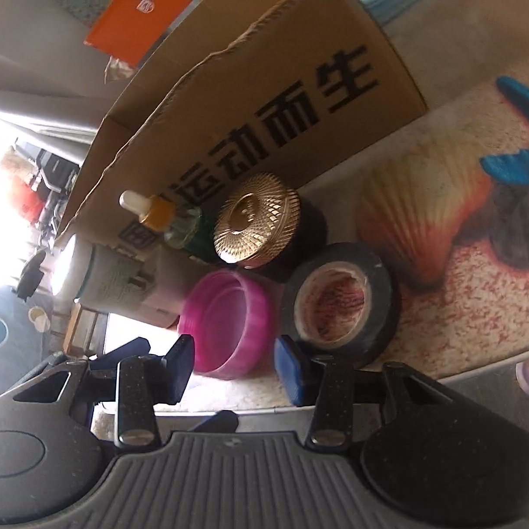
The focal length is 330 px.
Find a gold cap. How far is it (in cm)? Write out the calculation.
Pixel: (258, 219)
Edges: (227, 262), (284, 186)
Size in pixels = sqrt((284 - 227)^2 + (262 - 186)^2) = 95 px
Physical size ≈ 5.4 cm
Depth = focal length * physical size / size in pixels = 330 * 5.4 / 95 = 18.8 cm
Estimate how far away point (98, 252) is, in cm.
24.5
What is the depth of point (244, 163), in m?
0.204
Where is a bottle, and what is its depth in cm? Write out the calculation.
Pixel: (186, 228)
Edges: (165, 241), (180, 206)
Size in pixels = sqrt((180 - 165)^2 + (241 - 206)^2) = 38 px
Physical size ≈ 2.6 cm
Depth = focal length * physical size / size in pixels = 330 * 2.6 / 38 = 22.6 cm
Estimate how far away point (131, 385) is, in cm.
7.6
